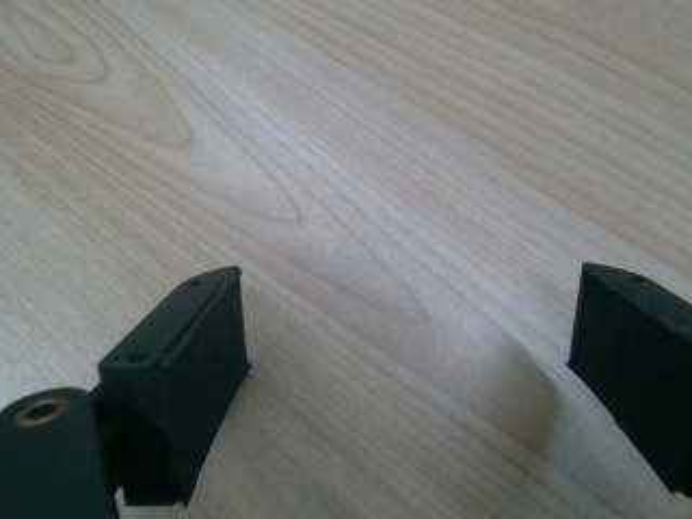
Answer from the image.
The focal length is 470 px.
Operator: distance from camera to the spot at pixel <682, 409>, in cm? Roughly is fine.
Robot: 7 centimeters
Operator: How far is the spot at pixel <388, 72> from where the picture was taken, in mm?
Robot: 151 millimeters
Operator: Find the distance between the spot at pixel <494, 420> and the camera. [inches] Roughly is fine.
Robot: 4 inches
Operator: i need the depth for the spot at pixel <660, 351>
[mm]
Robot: 69 millimeters
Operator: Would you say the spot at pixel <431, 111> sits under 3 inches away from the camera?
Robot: no
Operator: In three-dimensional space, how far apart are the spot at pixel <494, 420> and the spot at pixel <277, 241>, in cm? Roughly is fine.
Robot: 7 centimeters
